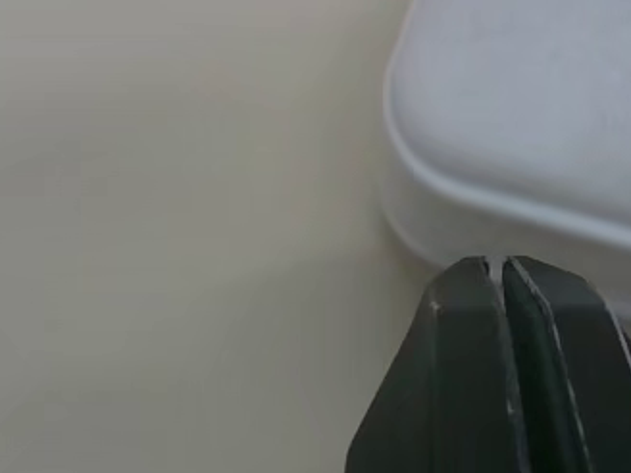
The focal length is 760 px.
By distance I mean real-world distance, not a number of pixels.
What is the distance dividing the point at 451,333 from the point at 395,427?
11 mm

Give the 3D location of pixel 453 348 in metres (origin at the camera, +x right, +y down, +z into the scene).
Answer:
(0.012, 0.010, 0.068)

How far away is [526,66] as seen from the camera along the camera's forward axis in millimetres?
100

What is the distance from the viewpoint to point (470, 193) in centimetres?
9.7

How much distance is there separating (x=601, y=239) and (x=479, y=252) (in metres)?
0.019

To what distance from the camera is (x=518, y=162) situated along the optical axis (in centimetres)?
9.5

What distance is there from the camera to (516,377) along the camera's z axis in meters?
0.068

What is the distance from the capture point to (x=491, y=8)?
10.5 centimetres

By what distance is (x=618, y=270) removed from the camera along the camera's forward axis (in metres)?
0.100

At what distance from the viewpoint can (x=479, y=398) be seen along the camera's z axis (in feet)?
0.202

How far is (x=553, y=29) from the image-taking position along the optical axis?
102mm

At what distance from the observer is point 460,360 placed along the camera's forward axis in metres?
0.066

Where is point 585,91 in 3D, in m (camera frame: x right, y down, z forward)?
(0.036, -0.019, 0.098)

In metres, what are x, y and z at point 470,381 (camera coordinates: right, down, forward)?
(0.013, 0.012, 0.064)
